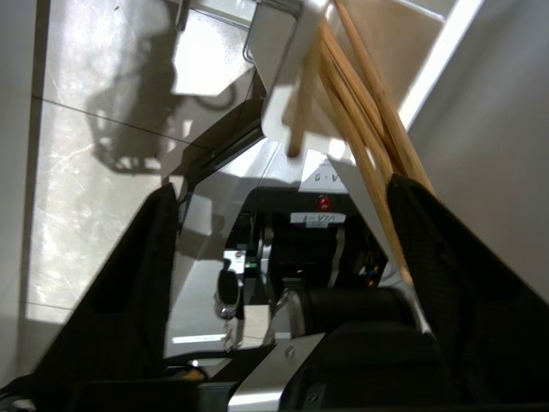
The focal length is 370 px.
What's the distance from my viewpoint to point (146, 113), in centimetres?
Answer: 74.6 centimetres
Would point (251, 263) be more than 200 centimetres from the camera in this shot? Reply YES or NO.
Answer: NO
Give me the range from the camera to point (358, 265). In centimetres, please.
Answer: 78.8 centimetres
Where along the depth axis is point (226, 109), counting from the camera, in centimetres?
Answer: 77.4 centimetres
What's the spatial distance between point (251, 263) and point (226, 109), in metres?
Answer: 0.331 metres
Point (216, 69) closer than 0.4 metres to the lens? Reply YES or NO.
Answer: NO
